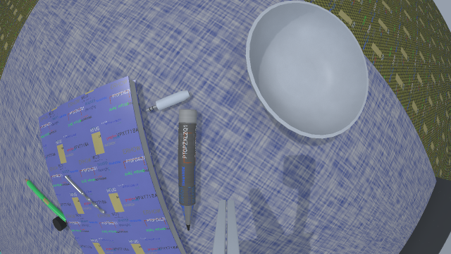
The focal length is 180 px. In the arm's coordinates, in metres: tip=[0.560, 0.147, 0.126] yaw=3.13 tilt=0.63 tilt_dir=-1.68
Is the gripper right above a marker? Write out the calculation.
Marker: pixel (187, 162)
Going straight down, the gripper lands at: (222, 172)
Error right in the image ~ -0.034 m
Error up in the image ~ 0.015 m
Image right, in the arm's axes = (cos(yaw), sin(yaw)) = (cos(3.13), sin(3.13)) = (-1.000, 0.012)
Image up, in the arm's axes = (-sin(yaw), cos(yaw)) = (-0.012, -1.000)
Move = error right * image right + error up * image up = -0.034 * (-1.000, 0.012) + 0.015 * (-0.012, -1.000) = (0.034, -0.015) m
Target = tip + move = (0.560, 0.147) + (0.034, -0.015) = (0.594, 0.132) m
Length of the move = sqrt(0.034**2 + (-0.015)**2) = 0.037 m
Lined up (within 0.02 m)? 0.037 >= 0.02, so no
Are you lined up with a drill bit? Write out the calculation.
Drill bit: pixel (83, 194)
Going straight down, the gripper lands at: (222, 172)
Error right in the image ~ -0.168 m
Error up in the image ~ -0.032 m
Image right, in the arm's axes = (cos(yaw), sin(yaw)) = (cos(3.13), sin(3.13)) = (-1.000, 0.012)
Image up, in the arm's axes = (-sin(yaw), cos(yaw)) = (-0.012, -1.000)
Move = error right * image right + error up * image up = -0.168 * (-1.000, 0.012) + (-0.032) * (-0.012, -1.000) = (0.168, 0.030) m
Target = tip + move = (0.560, 0.147) + (0.168, 0.030) = (0.728, 0.177) m
Length of the move = sqrt(0.168**2 + 0.030**2) = 0.171 m
Lined up (within 0.02 m)? 0.171 >= 0.02, so no
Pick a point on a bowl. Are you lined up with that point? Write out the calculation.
Bowl: pixel (306, 68)
Going straight down, the gripper lands at: (222, 172)
Error right in the image ~ 0.097 m
Error up in the image ~ 0.115 m
Image right, in the arm's axes = (cos(yaw), sin(yaw)) = (cos(3.13), sin(3.13)) = (-1.000, 0.012)
Image up, in the arm's axes = (-sin(yaw), cos(yaw)) = (-0.012, -1.000)
Move = error right * image right + error up * image up = 0.097 * (-1.000, 0.012) + 0.115 * (-0.012, -1.000) = (-0.098, -0.114) m
Target = tip + move = (0.560, 0.147) + (-0.098, -0.114) = (0.462, 0.033) m
Length of the move = sqrt((-0.098)**2 + (-0.114)**2) = 0.150 m
Lined up (within 0.02 m)? 0.150 >= 0.02, so no
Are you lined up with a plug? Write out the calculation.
Plug: pixel (170, 100)
Going straight down, the gripper lands at: (222, 172)
Error right in the image ~ -0.053 m
Error up in the image ~ 0.074 m
Image right, in the arm's axes = (cos(yaw), sin(yaw)) = (cos(3.13), sin(3.13)) = (-1.000, 0.012)
Image up, in the arm's axes = (-sin(yaw), cos(yaw)) = (-0.012, -1.000)
Move = error right * image right + error up * image up = -0.053 * (-1.000, 0.012) + 0.074 * (-0.012, -1.000) = (0.052, -0.075) m
Target = tip + move = (0.560, 0.147) + (0.052, -0.075) = (0.612, 0.072) m
Length of the move = sqrt(0.052**2 + (-0.075)**2) = 0.091 m
Lined up (within 0.02 m)? 0.091 >= 0.02, so no
